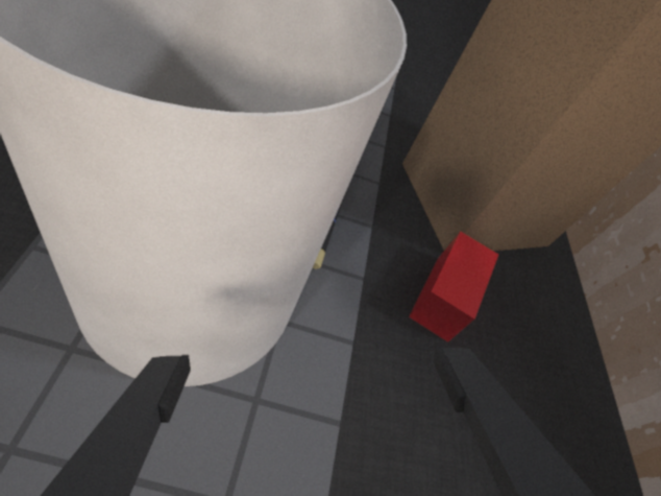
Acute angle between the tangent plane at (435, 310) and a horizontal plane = 90°
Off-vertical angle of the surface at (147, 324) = 0°
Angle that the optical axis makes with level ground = 51°
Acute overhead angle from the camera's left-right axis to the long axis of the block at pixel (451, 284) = 60°
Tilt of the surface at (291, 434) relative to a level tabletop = 0°
